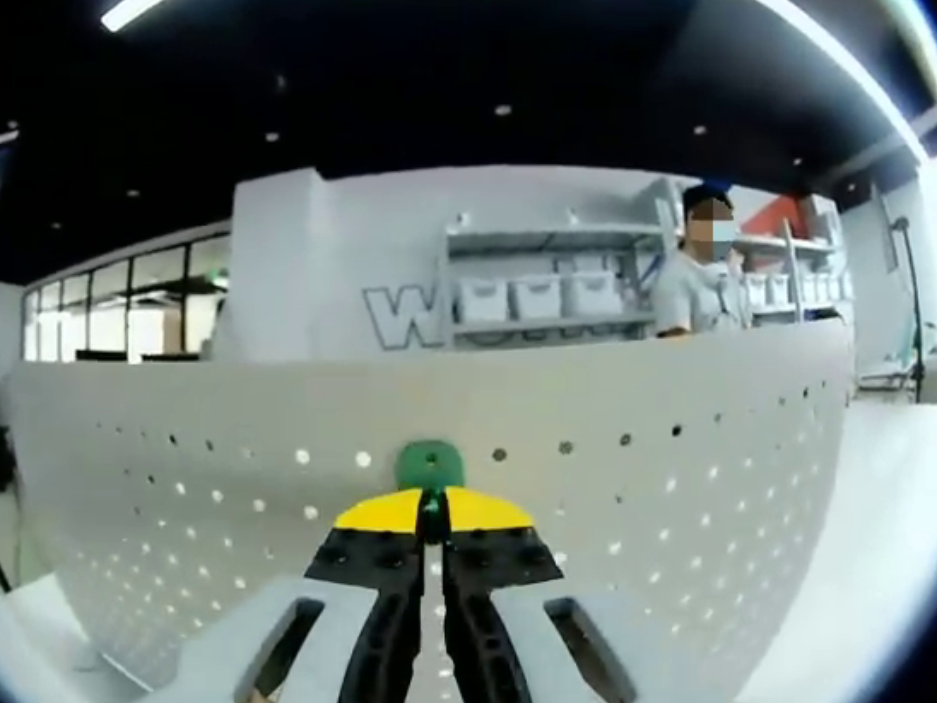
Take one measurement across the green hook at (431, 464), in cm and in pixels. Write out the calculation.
Real span ≈ 2.5 cm
Edge pixels: (395, 464), (464, 464)
Apparent span = 464 - 395 = 69 px
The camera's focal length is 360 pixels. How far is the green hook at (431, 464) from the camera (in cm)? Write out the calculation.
Depth = focal length * real span / apparent span = 360 * 2.5 / 69 = 13.0 cm
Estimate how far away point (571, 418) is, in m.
0.127
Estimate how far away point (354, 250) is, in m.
2.725
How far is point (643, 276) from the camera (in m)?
2.529
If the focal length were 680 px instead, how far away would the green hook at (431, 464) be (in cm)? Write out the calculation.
Depth = focal length * real span / apparent span = 680 * 2.5 / 69 = 24.6 cm
